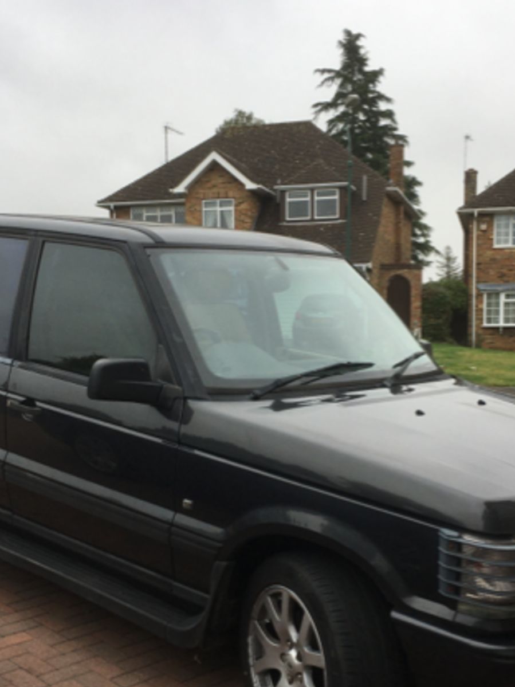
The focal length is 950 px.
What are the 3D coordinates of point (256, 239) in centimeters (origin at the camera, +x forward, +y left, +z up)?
(490, 1, 53)

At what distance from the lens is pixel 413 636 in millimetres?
2944

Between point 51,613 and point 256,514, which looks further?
point 51,613

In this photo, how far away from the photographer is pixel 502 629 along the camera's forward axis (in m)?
2.84

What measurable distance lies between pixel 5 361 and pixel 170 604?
5.24ft

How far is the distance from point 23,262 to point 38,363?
596mm

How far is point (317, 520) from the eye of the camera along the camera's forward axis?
3203mm

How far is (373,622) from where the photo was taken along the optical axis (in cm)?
309

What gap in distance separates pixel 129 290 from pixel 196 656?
5.63ft

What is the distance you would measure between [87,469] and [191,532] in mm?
726

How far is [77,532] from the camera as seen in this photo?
429cm

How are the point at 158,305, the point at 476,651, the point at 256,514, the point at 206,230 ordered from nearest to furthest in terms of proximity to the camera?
the point at 476,651 < the point at 256,514 < the point at 158,305 < the point at 206,230

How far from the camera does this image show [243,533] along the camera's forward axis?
3.45 metres

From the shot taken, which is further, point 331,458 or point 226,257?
point 226,257

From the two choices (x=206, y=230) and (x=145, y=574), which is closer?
(x=145, y=574)

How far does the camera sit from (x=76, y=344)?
4.42 m

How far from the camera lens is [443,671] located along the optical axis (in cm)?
289

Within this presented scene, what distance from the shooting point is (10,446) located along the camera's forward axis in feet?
15.3

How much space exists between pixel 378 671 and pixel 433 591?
0.37 metres

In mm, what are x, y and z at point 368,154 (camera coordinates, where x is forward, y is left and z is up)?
(61886, -7153, 12103)

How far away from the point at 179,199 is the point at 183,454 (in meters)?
40.9

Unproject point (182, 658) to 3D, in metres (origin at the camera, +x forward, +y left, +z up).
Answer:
(4.37, 0.36, -1.48)

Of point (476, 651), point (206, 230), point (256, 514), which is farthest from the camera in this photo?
point (206, 230)
